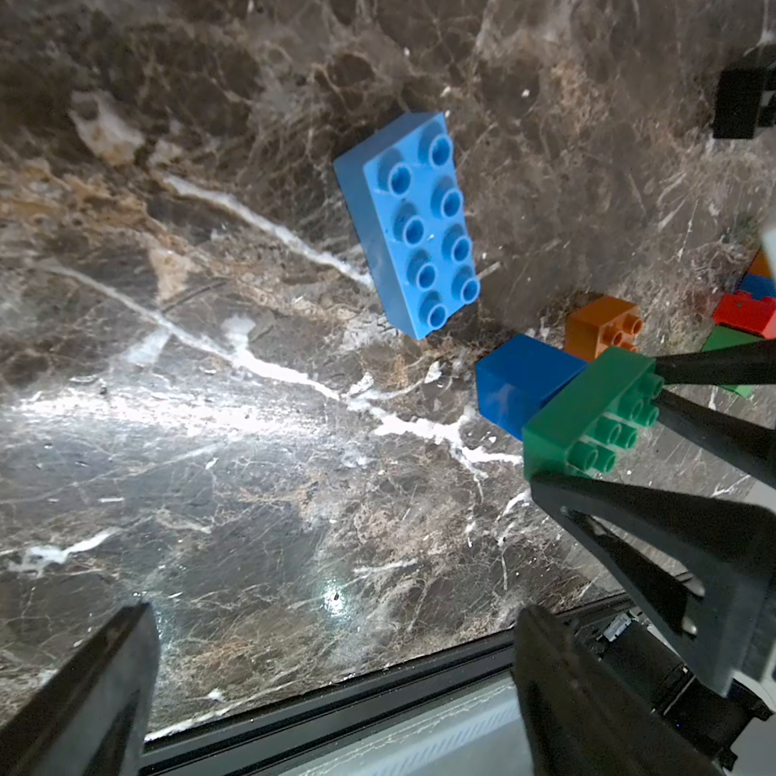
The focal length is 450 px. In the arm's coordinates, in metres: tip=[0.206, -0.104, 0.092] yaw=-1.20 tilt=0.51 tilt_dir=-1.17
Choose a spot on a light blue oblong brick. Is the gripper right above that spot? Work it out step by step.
Light blue oblong brick: pixel (409, 225)
Going straight down, the gripper lands at: (215, 430)
Offset right in the picture ≈ 0.065 m
Offset up in the picture ≈ 0.065 m
Picture right, in the arm's axes = (cos(yaw), sin(yaw)) = (cos(-1.20), sin(-1.20)) = (0.362, -0.932)
Picture up, in the arm's axes = (-sin(yaw), cos(yaw)) = (0.932, 0.362)
Move = offset right × picture right + offset up × picture up = 0.065 × (0.362, -0.932) + 0.065 × (0.932, 0.362) = (0.084, -0.037) m
New position = tip + move = (0.206, -0.104) + (0.084, -0.037) = (0.290, -0.141) m
Distance to move = √(0.084² + (-0.037)²) = 0.092 m
Lined up (within 0.02 m)? 0.092 ≥ 0.02, so no
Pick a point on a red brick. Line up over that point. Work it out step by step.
Red brick: pixel (745, 313)
Going straight down, the gripper lands at: (215, 430)
Offset right in the picture ≈ 0.377 m
Offset up in the picture ≈ -0.017 m (measured parallel to the ground, though from here the point appears above the landing spot)
Picture right, in the arm's axes = (cos(yaw), sin(yaw)) = (cos(-1.20), sin(-1.20)) = (0.362, -0.932)
Picture up, in the arm's axes = (-sin(yaw), cos(yaw)) = (0.932, 0.362)
Move = offset right × picture right + offset up × picture up = 0.377 × (0.362, -0.932) + (-0.017) × (0.932, 0.362) = (0.121, -0.358) m
New position = tip + move = (0.206, -0.104) + (0.121, -0.358) = (0.327, -0.462) m
Distance to move = √(0.121² + (-0.358)²) = 0.378 m
Lined up before moving (within 0.02 m)? 0.378 ≥ 0.02, so no
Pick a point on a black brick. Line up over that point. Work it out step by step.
Black brick: pixel (757, 91)
Going straight down, the gripper lands at: (215, 430)
Offset right in the picture ≈ 0.277 m
Offset up in the picture ≈ 0.108 m
Picture right, in the arm's axes = (cos(yaw), sin(yaw)) = (cos(-1.20), sin(-1.20)) = (0.362, -0.932)
Picture up, in the arm's axes = (-sin(yaw), cos(yaw)) = (0.932, 0.362)
Move = offset right × picture right + offset up × picture up = 0.277 × (0.362, -0.932) + 0.108 × (0.932, 0.362) = (0.201, -0.219) m
New position = tip + move = (0.206, -0.104) + (0.201, -0.219) = (0.407, -0.323) m
Distance to move = √(0.201² + (-0.219)²) = 0.297 m
Lined up before moving (within 0.02 m)? 0.297 ≥ 0.02, so no
